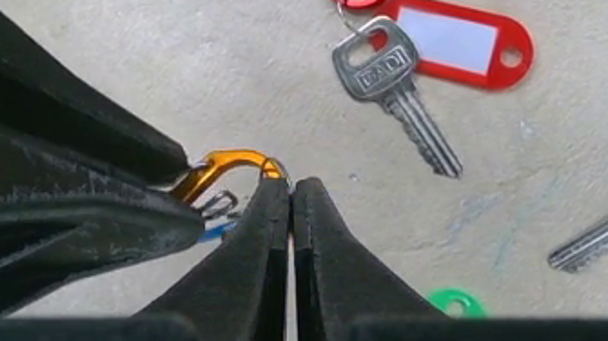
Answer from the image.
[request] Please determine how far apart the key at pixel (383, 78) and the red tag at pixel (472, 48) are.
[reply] They're about 1 inch apart.
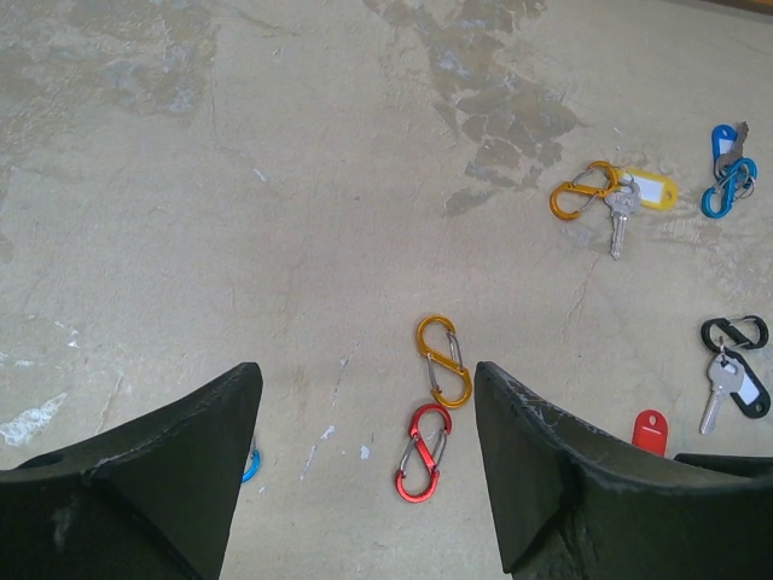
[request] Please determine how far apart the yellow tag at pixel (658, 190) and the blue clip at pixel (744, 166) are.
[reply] They're about 3 inches apart.
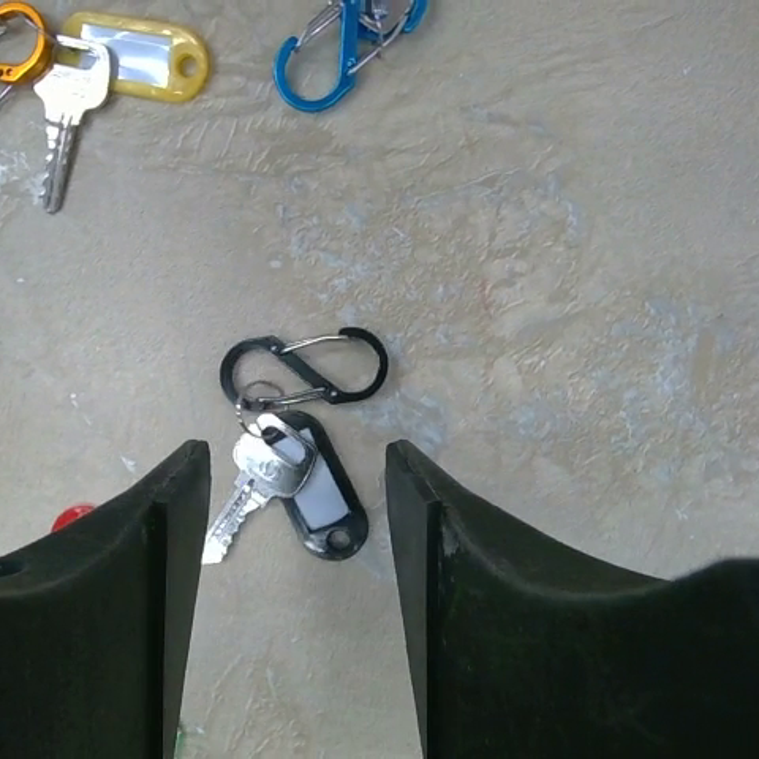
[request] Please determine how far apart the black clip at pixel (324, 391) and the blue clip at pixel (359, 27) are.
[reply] They're about 4 inches apart.
